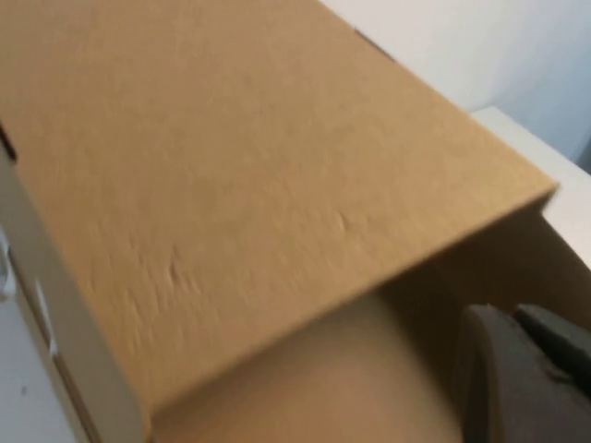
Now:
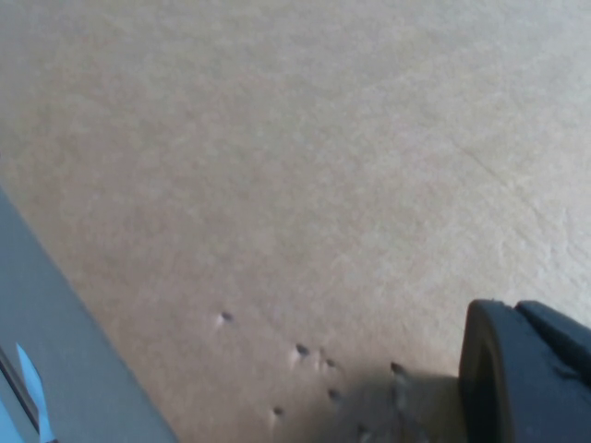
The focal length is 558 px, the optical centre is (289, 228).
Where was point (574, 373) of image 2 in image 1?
on the gripper
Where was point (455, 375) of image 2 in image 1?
moved
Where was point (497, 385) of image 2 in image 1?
on the gripper
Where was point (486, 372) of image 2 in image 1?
on the gripper
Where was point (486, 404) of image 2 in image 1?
on the gripper
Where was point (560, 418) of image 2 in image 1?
on the gripper
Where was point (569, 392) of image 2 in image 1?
on the gripper
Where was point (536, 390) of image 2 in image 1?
on the gripper
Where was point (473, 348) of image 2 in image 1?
on the gripper
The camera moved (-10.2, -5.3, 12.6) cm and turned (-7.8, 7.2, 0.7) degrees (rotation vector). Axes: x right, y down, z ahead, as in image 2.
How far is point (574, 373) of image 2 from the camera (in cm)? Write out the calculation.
Match in image 1: it moves with the camera, so can't triangulate
Depth by eye: about 8.6 cm
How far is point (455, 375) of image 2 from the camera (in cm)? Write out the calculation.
Match in image 1: it moved, so can't triangulate
Depth by eye: about 11.6 cm
